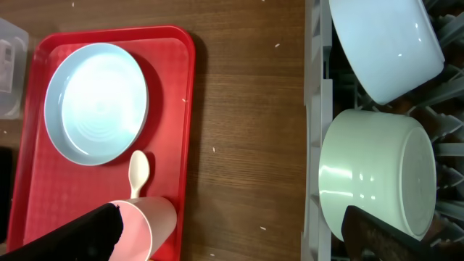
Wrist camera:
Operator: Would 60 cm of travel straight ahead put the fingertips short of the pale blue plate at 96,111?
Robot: Nope.
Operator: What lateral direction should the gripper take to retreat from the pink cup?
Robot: Right.
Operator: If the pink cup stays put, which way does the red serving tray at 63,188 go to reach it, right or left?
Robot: Right.
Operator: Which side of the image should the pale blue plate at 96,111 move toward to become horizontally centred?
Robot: Right.
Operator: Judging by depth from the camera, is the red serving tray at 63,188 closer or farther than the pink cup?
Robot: Farther.
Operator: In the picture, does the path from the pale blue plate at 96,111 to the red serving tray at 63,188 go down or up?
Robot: Down.
